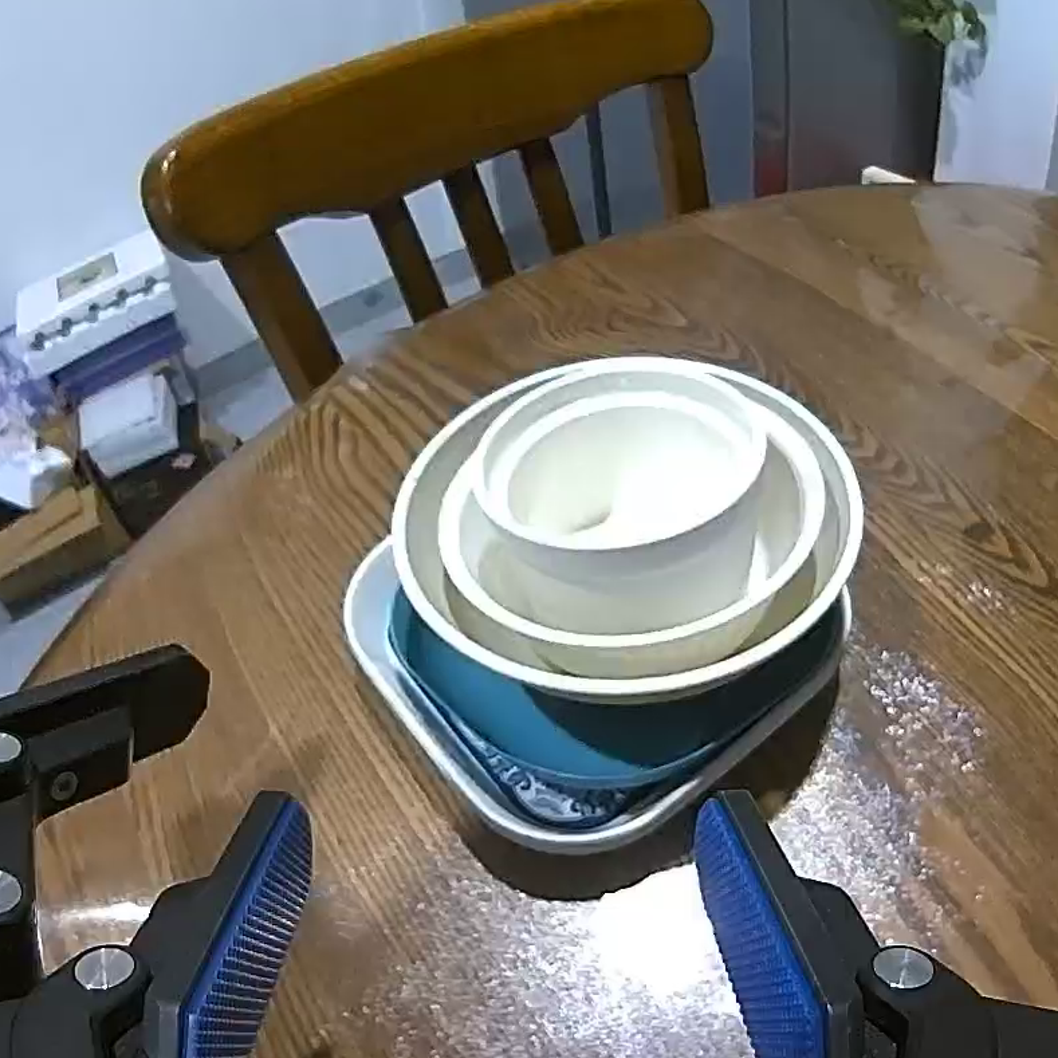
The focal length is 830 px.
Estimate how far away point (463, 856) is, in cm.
25.3
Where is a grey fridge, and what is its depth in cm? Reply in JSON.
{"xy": [815, 90], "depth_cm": 104.6}
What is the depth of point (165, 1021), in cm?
7.1
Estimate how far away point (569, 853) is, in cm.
22.7
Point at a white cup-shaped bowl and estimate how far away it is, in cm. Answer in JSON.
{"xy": [614, 483], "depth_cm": 26.2}
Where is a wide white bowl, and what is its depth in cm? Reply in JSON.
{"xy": [636, 689], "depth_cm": 20.0}
